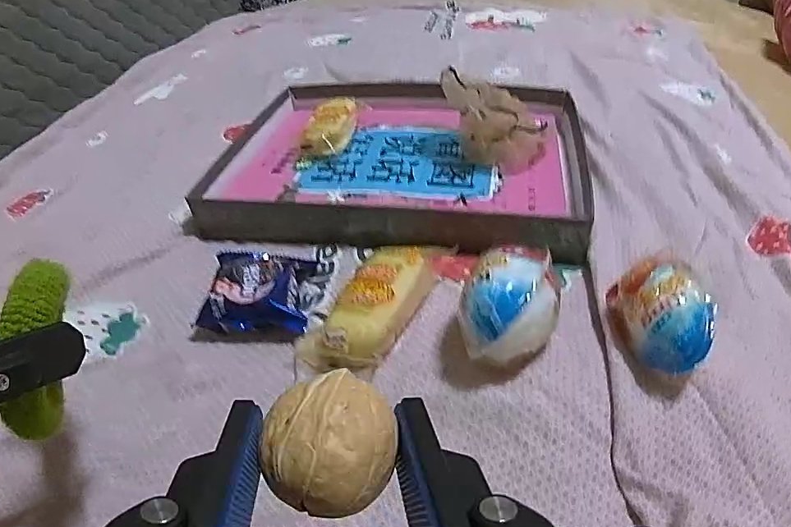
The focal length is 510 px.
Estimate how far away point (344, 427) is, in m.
0.10
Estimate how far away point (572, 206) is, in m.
0.34
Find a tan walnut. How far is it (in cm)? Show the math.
Pixel: (328, 446)
Endpoints: (262, 469), (397, 424)
Size in pixels = √((397 - 262)² + (469 - 424)²) = 142 px
Real size ≈ 3.1 cm
Depth = focal length × real size / size in pixels = 510 × 3.1 / 142 = 11.1 cm
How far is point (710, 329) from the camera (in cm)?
19.5
